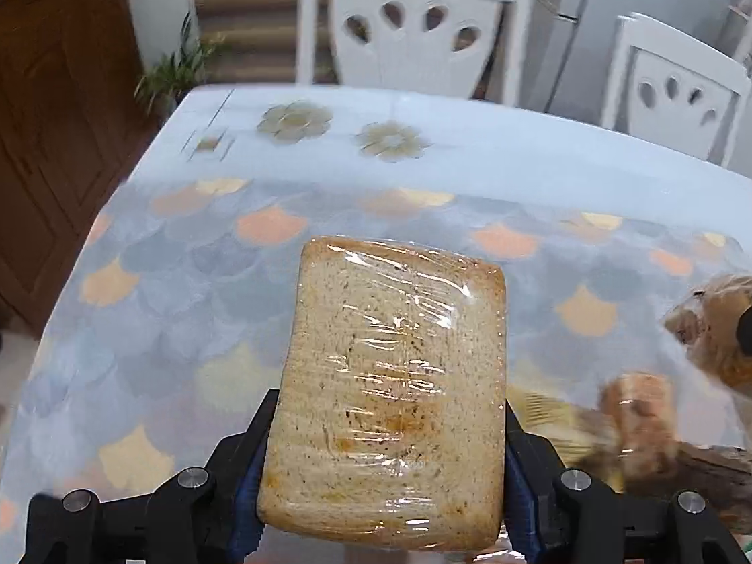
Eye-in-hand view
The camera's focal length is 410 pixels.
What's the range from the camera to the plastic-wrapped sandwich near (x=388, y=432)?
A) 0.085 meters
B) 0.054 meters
A)
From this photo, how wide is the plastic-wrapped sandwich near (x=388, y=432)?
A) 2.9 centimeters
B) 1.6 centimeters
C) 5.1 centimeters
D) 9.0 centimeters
C)
